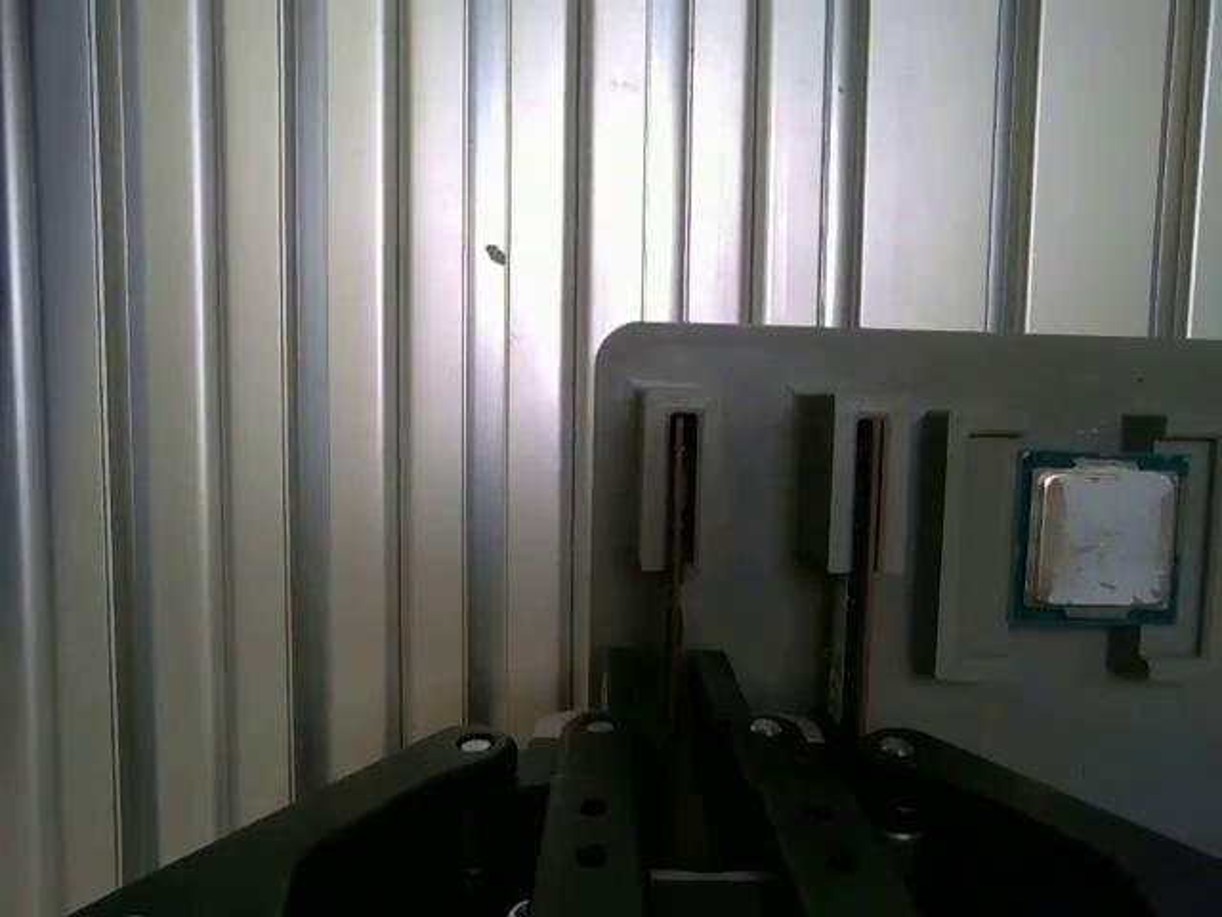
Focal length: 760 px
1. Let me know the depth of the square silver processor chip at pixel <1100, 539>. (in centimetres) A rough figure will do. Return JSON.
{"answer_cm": 16}
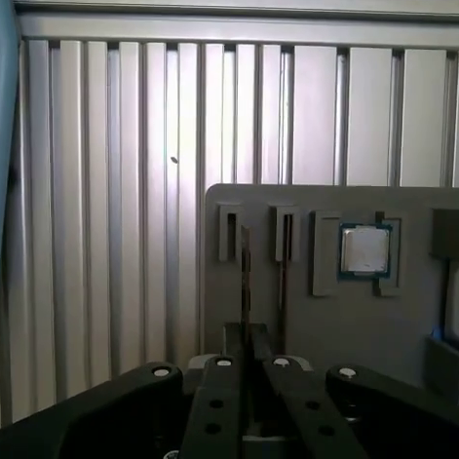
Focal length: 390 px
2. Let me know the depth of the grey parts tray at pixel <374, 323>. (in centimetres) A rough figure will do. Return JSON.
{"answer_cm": 28}
